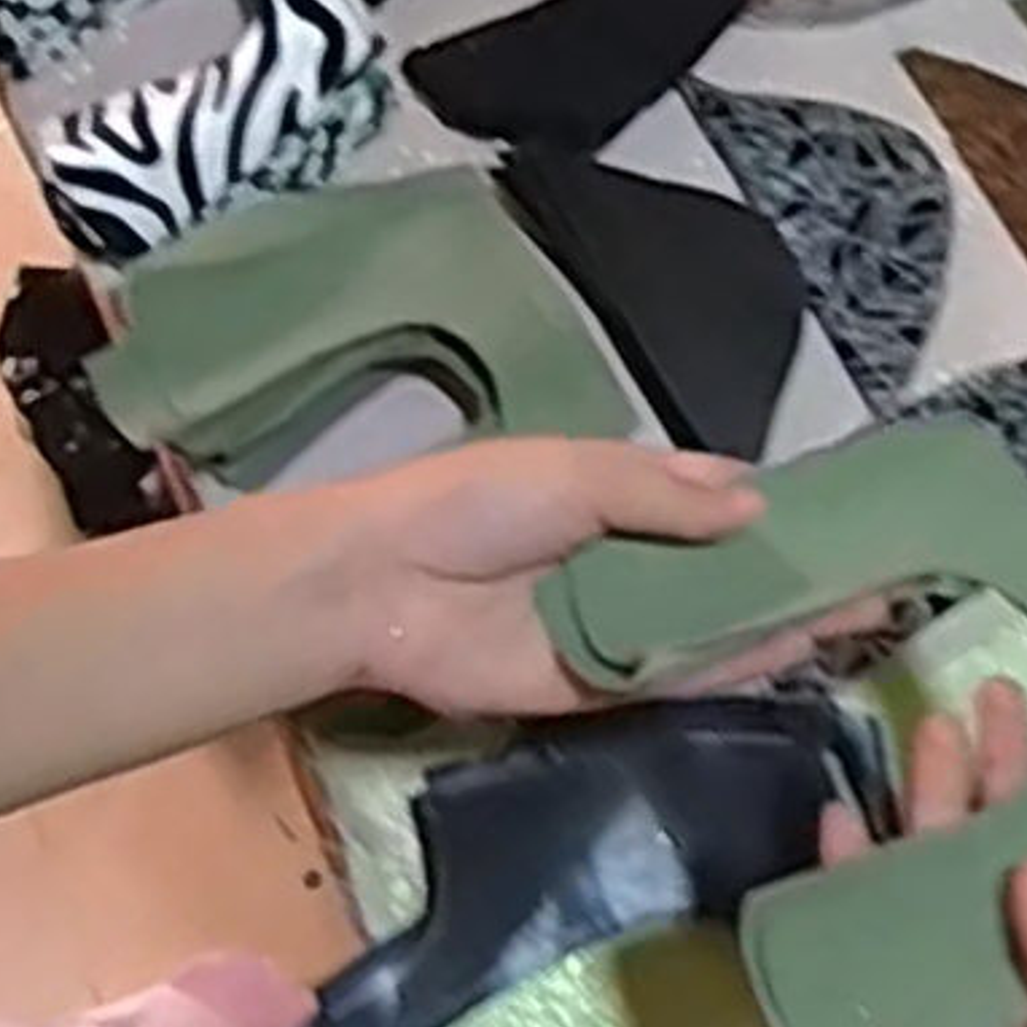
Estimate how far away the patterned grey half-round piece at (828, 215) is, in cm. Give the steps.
Endpoints: (694, 79), (895, 411)
True size ~ 14.4 cm
Apparent size = sqrt((895 - 694)**2 + (411 - 79)**2) = 388 px
Focal length ~ 1770 px
Depth = focal length * true size / apparent size = 1770 * 14.4 / 388 = 65.7 cm
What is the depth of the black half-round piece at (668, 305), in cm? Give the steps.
Endpoints: (536, 147), (758, 461)
True size ~ 13.9 cm
Apparent size = sqrt((758 - 536)**2 + (461 - 147)**2) = 385 px
Depth = focal length * true size / apparent size = 1770 * 13.9 / 385 = 63.9 cm
